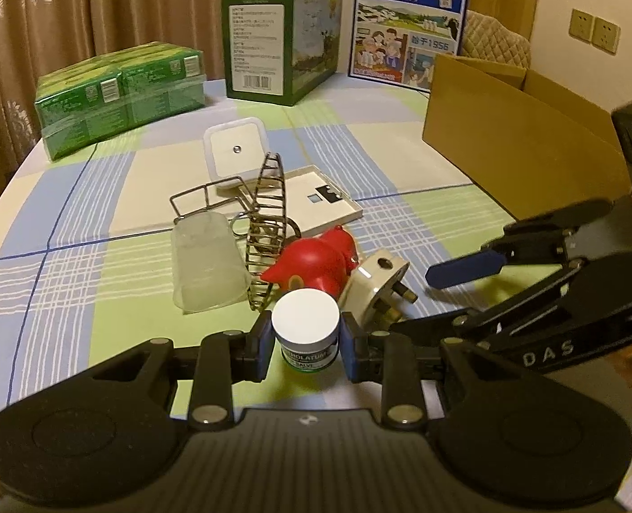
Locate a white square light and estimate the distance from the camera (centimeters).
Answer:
(236, 149), 30.2 centimeters

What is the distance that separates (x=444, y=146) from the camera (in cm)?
39.7

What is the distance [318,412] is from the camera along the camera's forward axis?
0.209 ft

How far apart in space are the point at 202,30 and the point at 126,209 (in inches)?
47.99

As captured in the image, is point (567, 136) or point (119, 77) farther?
point (119, 77)

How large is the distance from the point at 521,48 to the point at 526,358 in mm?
963

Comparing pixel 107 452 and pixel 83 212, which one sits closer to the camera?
pixel 107 452

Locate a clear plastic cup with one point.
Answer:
[207, 266]

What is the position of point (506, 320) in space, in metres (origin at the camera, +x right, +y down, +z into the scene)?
(0.082, 0.029, 0.126)

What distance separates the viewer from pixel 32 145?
110.2 cm

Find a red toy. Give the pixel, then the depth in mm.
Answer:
[317,266], 207 mm

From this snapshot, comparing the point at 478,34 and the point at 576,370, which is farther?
the point at 478,34

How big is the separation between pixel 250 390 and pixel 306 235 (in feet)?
0.459

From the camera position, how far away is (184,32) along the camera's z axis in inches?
42.21

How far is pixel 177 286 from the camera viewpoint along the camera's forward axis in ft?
0.731

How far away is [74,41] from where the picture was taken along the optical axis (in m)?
0.904

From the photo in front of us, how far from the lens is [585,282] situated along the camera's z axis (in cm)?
10.9

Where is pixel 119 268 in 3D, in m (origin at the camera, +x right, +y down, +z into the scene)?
(-0.161, 0.012, 0.241)

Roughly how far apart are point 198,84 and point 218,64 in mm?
972

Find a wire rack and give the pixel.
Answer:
(268, 203)

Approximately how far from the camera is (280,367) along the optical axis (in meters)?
0.196

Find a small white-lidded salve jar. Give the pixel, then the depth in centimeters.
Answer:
(306, 317), 14.2 centimeters

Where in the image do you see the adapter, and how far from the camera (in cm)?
(382, 279), 17.9 cm
